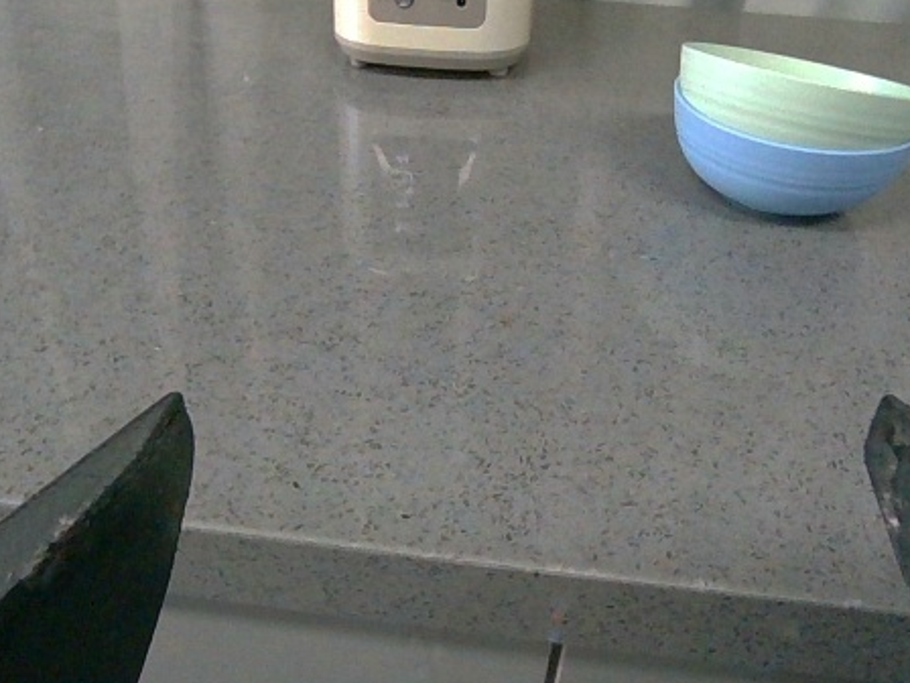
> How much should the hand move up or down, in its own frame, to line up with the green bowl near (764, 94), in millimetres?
59 mm down
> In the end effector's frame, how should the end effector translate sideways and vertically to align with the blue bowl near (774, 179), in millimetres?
158 mm right, 102 mm down
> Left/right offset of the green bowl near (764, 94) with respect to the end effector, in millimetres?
145 mm right
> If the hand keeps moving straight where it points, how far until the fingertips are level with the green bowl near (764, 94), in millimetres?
about 299 mm
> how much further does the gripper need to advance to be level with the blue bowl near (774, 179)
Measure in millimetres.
about 295 mm
